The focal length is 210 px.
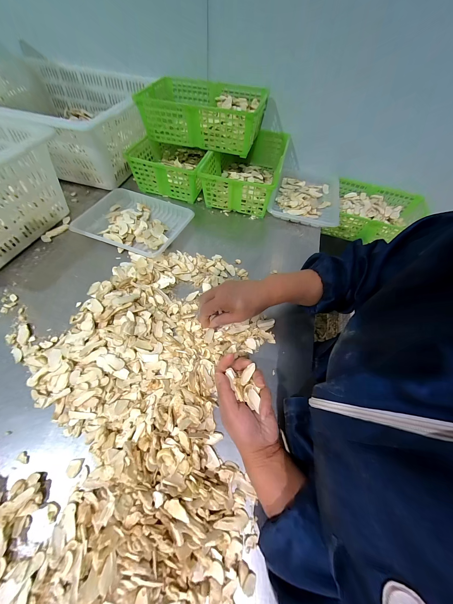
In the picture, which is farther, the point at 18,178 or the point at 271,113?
the point at 271,113

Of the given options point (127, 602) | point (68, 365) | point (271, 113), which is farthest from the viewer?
point (271, 113)

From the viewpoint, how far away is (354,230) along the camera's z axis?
0.706 meters

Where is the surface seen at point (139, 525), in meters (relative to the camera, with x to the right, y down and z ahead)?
(-0.109, 0.280, 0.262)

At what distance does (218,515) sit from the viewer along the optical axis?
28.1 centimetres

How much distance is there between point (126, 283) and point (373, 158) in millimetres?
811

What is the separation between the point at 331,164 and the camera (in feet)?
2.356

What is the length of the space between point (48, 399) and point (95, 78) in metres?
1.066

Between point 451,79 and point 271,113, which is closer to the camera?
point 451,79

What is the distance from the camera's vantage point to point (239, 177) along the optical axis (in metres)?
0.704

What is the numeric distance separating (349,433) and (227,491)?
0.218m

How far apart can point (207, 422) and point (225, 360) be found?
10.5 cm

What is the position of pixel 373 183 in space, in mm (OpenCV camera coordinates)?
(517, -417, 735)

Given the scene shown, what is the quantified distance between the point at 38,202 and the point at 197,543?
0.736 meters

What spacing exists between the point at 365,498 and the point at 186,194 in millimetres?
713

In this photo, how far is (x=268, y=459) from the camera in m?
0.290

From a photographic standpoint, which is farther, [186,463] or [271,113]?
[271,113]

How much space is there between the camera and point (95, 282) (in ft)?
1.591

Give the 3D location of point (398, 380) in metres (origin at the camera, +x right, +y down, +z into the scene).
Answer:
(0.138, 0.063, 0.168)

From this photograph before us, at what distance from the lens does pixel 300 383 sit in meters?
0.383

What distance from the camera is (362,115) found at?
1.683 ft

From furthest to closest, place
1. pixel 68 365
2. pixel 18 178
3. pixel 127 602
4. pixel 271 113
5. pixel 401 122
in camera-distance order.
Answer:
1. pixel 271 113
2. pixel 401 122
3. pixel 18 178
4. pixel 68 365
5. pixel 127 602

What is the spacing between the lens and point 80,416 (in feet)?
1.108
